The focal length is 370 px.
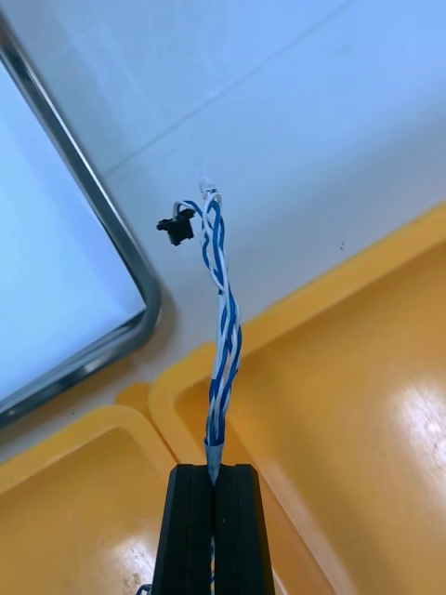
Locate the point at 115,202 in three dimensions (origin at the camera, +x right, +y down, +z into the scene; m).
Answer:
(-0.076, -0.073, 0.280)

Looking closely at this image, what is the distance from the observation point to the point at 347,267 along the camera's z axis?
0.675 feet

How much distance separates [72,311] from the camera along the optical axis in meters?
0.291

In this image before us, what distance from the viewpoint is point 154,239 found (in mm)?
280

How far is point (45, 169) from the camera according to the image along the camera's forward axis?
11.10 inches

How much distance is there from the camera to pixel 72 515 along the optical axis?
12.13 inches

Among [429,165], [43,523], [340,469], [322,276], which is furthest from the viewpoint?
[43,523]

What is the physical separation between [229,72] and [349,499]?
13.04 inches

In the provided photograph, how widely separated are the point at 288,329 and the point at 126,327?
0.129 m

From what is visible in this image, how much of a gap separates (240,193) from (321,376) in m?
0.148

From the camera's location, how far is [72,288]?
0.289 m

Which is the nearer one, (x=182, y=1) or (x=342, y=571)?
(x=182, y=1)

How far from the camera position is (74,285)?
28.8cm

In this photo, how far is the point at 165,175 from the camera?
274 mm

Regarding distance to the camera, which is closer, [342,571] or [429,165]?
[429,165]

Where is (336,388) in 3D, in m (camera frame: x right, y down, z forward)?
(0.091, 0.068, 0.273)

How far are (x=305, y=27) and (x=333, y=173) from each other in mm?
102
